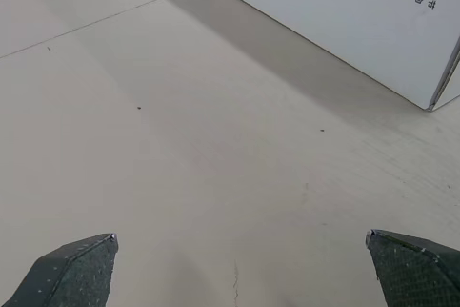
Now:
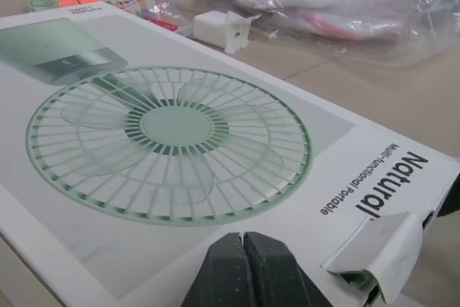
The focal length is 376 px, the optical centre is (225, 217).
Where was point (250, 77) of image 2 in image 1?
out of view
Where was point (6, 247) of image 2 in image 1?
out of view
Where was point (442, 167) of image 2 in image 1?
out of view
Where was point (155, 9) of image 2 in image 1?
out of view
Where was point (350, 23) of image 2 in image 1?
out of view
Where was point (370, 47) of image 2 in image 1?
out of view
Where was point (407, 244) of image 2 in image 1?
out of view
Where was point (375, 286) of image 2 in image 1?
out of view
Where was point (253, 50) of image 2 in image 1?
out of view
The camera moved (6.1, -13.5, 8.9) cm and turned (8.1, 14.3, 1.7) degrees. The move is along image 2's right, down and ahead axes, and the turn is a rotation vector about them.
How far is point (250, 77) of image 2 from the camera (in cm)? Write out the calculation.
Match in image 1: out of view, so can't triangulate
Estimated depth ≈ 19.5 cm
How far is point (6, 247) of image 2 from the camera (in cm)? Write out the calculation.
Match in image 1: out of view, so can't triangulate
Estimated depth ≈ 11.5 cm
